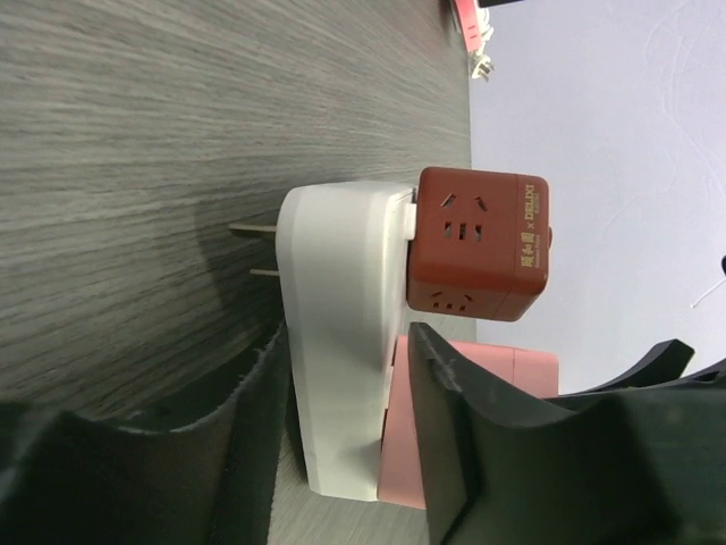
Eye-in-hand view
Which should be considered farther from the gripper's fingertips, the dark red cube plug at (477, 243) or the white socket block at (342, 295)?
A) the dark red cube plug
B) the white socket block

A

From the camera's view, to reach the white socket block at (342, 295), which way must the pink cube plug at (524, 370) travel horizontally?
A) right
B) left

B

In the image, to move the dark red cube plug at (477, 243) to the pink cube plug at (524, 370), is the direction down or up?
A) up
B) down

B

